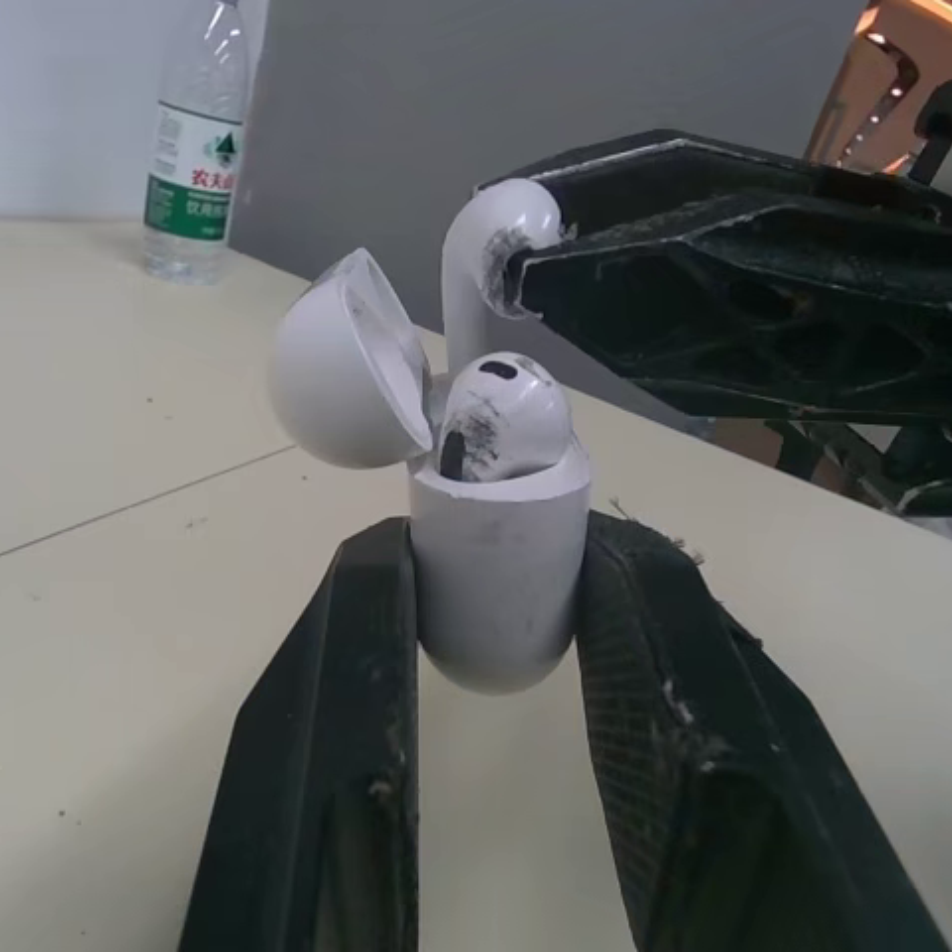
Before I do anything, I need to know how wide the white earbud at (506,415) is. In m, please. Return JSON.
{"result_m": 0.013}

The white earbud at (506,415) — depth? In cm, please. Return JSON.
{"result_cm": 7.8}

